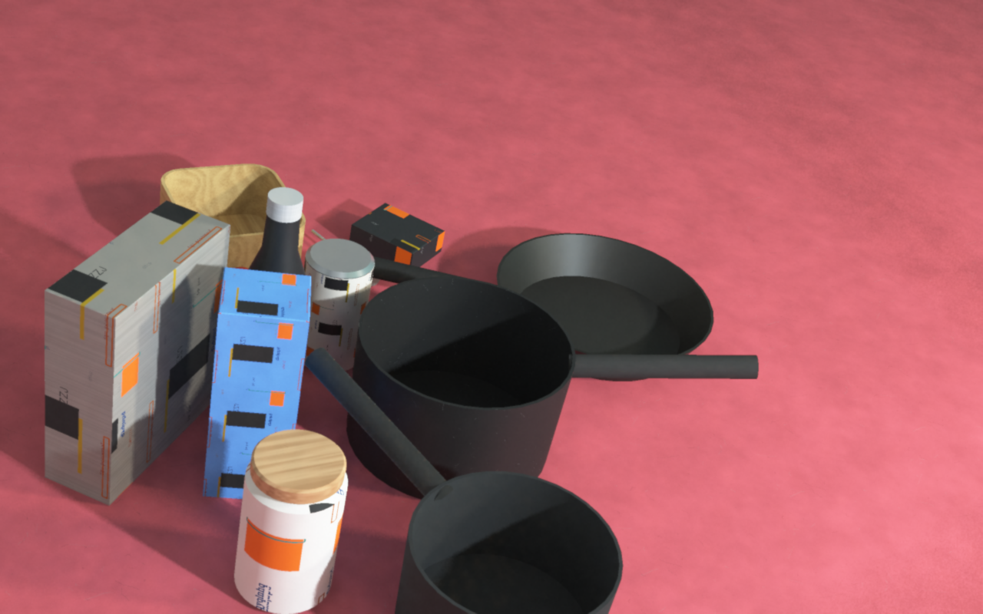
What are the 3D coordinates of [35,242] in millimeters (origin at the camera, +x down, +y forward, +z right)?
(-68, 1439, -480)

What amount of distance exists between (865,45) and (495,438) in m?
1.454

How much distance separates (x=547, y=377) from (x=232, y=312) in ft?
1.178

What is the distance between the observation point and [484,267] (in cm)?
155.9

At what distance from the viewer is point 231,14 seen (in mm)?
1993

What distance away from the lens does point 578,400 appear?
1.387m

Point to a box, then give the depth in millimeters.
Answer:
[397, 236], 1524 millimeters

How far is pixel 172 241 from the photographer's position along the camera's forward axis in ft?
3.734

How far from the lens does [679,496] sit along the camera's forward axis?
129.4 cm

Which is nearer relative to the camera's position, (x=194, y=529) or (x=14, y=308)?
(x=194, y=529)

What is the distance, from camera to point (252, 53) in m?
1.901

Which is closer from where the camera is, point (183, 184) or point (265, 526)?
point (265, 526)

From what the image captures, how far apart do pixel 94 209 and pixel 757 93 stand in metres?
1.060

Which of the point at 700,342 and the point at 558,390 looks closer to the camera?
the point at 558,390

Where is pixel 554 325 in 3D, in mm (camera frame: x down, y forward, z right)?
(18, 1292, 60)

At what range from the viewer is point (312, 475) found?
102.7 cm

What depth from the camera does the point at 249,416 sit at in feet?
3.711

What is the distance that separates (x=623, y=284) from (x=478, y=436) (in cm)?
44.9
